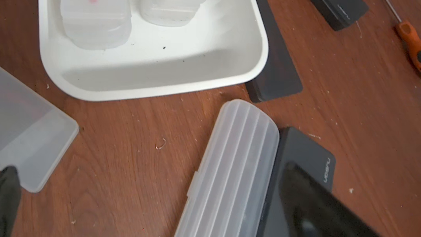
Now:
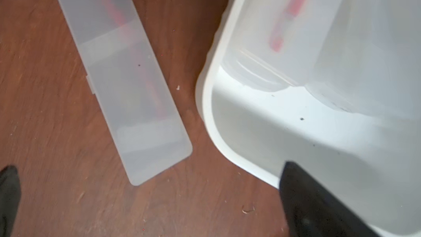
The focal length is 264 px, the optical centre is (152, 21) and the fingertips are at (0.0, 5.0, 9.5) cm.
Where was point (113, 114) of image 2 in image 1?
out of view
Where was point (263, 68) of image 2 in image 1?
[93, 19]
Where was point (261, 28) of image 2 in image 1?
out of view
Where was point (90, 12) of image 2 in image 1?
out of view
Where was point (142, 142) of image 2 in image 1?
[28, 150]
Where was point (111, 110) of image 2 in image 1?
out of view
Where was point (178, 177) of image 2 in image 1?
[87, 160]
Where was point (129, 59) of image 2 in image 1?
out of view
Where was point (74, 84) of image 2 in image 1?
out of view
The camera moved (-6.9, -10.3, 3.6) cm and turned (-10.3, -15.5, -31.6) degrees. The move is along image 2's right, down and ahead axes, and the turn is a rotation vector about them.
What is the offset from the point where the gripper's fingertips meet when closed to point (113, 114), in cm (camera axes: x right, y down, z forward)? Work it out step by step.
In image 1: out of view, so can't triangulate
Depth ≈ 26.3 cm
Right of the camera ≈ -3.9 cm
Down from the camera ≈ 8.6 cm
Offset = (right, down, depth) − fingertips = (-3.9, 8.6, 26.3) − (0.0, 5.0, 9.5) = (-3.9, 3.6, 16.8) cm
Is that point where the fingertips would close? no
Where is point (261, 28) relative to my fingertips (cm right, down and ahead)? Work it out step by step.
In image 1: out of view, so can't triangulate
Depth ≈ 25.0 cm
Right of the camera ≈ 10.4 cm
Down from the camera ≈ 0.5 cm
Offset = (right, down, depth) − fingertips = (10.4, 0.5, 25.0) − (0.0, 5.0, 9.5) = (10.4, -4.5, 15.5) cm
Is that point where the fingertips would close? no
